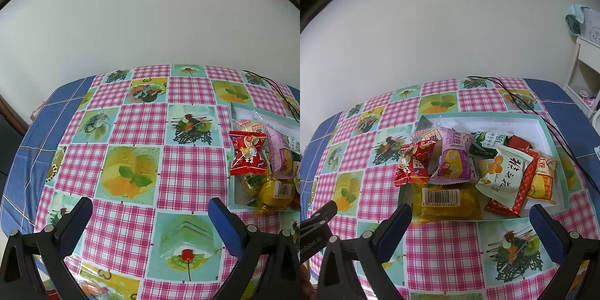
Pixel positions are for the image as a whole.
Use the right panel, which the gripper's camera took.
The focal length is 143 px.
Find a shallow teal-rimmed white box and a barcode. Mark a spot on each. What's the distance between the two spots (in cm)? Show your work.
Shallow teal-rimmed white box: pixel (545, 129), depth ≈ 28.8 cm
Barcode: pixel (444, 203), depth ≈ 17.2 cm
Gap across the image ≈ 24.2 cm
Depth gap = 28.8 − 17.2 = 11.6 cm
Distance = √(gap across the image² + depth gap²) = √(24.2² + 11.6²) = 26.8 cm
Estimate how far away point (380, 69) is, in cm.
36.3
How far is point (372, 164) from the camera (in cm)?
28.2
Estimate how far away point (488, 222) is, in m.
0.21
